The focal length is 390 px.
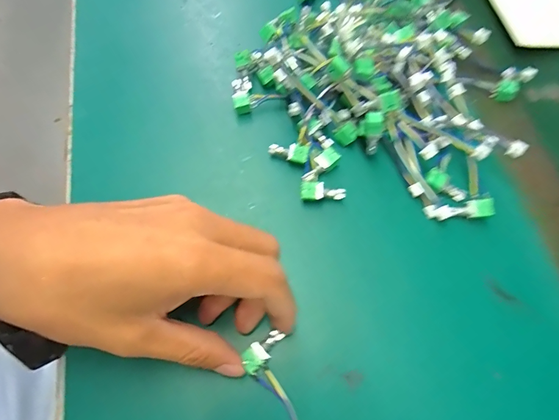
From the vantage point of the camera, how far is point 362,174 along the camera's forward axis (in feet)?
0.894

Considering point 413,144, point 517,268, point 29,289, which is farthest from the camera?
point 413,144

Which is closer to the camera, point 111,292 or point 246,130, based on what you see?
point 111,292

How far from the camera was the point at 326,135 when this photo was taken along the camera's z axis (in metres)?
0.280

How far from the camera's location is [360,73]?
0.859 feet

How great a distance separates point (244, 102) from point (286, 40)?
64 mm

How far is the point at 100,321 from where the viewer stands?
171 millimetres

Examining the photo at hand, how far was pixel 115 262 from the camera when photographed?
0.532ft

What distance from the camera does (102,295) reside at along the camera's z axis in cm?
16.6

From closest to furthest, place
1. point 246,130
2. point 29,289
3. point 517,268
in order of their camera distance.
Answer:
point 29,289
point 517,268
point 246,130

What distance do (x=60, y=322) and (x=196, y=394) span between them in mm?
109

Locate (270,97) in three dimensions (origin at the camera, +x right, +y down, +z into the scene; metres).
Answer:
(-0.007, -0.084, 0.290)

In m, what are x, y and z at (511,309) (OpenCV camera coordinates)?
(0.144, 0.062, 0.240)

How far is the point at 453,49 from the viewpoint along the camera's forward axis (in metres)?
0.305

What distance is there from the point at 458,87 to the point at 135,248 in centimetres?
23.9

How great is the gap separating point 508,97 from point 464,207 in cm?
11.1

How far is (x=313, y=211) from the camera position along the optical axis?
268 mm

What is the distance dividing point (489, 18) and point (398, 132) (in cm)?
18.0

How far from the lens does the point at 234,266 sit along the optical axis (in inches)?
6.92

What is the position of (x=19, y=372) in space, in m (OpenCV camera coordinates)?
(-0.250, 0.156, 0.371)

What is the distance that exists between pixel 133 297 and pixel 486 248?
21.8cm

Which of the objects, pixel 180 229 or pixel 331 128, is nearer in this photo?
pixel 180 229

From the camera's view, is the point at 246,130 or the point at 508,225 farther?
the point at 246,130
